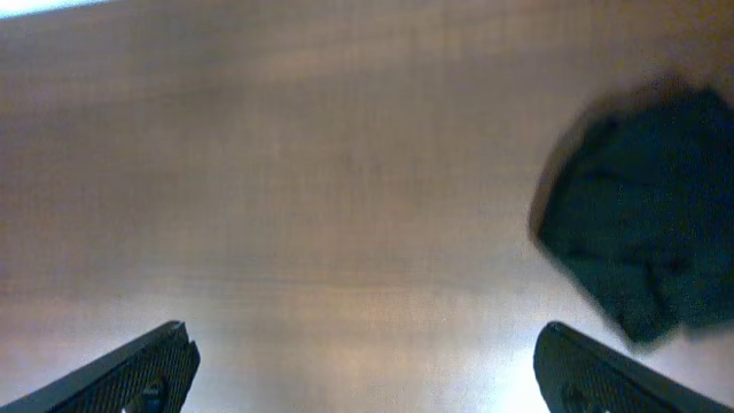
- sideways move needed to align with the dark fabric at 638,224?
A) 0.262 m right B) 0.262 m left
- A
- How far forward of the tool tip is the dark fabric at 638,224, along the tool axis?
A) 0.469 m B) 0.245 m
- B
